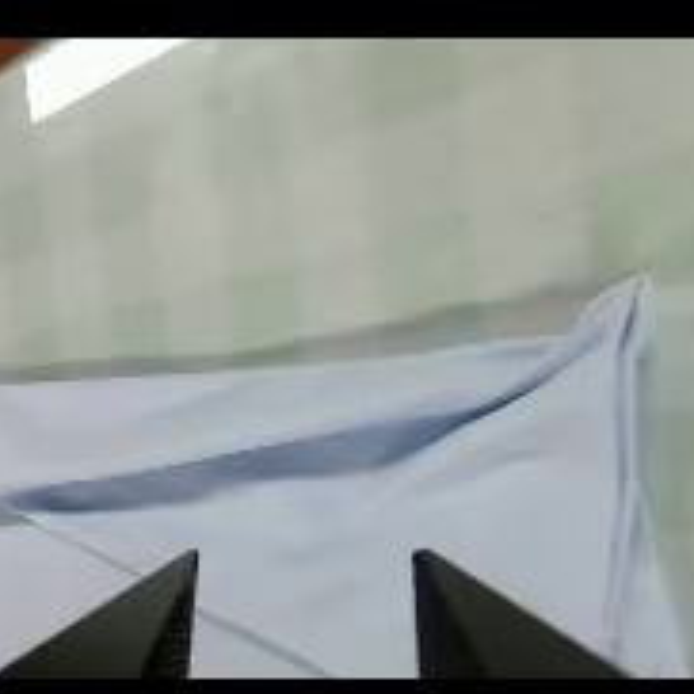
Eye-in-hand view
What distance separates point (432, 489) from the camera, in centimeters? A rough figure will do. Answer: 34 centimeters
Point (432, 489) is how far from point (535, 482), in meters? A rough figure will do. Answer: 0.04 meters
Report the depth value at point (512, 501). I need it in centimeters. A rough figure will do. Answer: 32 centimeters
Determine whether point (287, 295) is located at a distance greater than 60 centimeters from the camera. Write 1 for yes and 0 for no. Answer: 0
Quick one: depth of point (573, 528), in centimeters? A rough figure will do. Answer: 31 centimeters
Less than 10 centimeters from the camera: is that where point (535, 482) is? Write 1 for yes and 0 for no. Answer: 0
